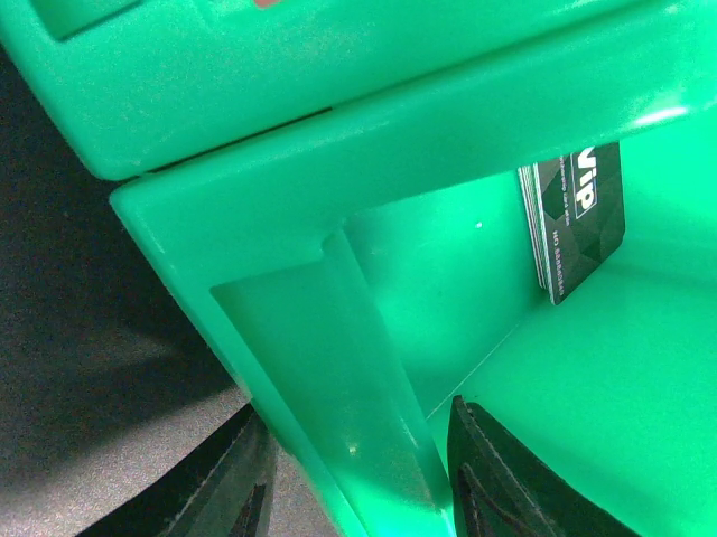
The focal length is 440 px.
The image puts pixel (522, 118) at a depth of 48 mm.
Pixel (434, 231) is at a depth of 129 mm.
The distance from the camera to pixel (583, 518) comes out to 51 mm.
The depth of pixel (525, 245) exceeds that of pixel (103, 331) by 72 mm.
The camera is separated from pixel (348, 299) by 63 mm.
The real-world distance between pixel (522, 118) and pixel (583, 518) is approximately 47 mm.
